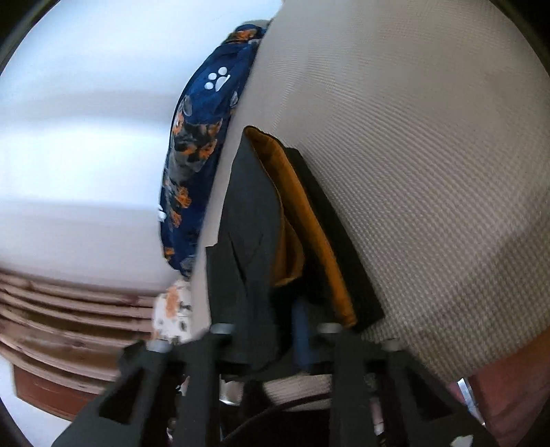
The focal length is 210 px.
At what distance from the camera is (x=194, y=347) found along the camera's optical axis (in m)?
0.067

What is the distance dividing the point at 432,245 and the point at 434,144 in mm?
48

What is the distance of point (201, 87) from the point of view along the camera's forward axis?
0.394 metres

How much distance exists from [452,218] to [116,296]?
1476 mm

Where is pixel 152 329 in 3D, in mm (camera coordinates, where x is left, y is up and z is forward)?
(716, -567, 1007)

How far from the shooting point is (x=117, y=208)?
2.221ft

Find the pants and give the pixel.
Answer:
[251, 248]

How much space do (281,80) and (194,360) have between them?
0.993ft

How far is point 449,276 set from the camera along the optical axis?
0.214 feet

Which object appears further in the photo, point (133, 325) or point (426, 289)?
point (133, 325)

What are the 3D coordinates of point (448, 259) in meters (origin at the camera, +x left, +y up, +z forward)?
(-0.074, -0.011, 0.067)

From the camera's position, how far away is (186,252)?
0.706 meters

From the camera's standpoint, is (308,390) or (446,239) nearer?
(446,239)

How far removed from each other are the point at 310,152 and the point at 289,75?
0.447ft

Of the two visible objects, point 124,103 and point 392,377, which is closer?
point 392,377

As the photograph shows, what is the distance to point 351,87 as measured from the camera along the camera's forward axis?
122 millimetres

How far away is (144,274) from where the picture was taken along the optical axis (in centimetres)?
101.6

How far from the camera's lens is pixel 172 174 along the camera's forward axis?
530 millimetres
